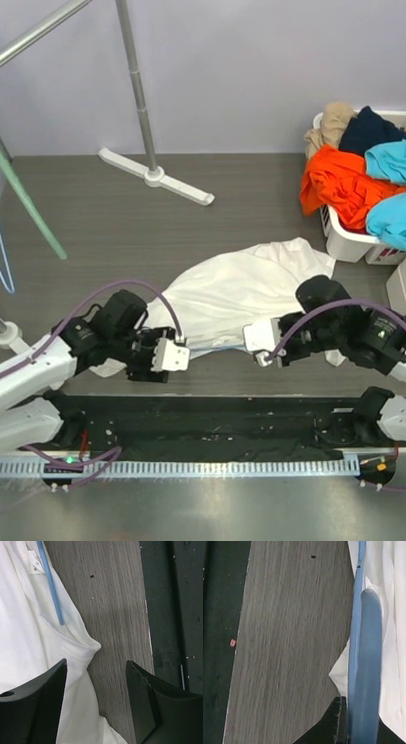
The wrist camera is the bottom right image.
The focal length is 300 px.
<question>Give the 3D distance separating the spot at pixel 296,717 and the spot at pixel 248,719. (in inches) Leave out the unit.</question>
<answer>1.7</answer>
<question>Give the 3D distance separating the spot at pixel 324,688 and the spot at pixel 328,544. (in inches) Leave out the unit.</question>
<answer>5.4</answer>
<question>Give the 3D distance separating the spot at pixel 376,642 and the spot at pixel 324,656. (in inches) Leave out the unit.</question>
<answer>8.6</answer>
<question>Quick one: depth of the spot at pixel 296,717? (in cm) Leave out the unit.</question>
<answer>28.9</answer>
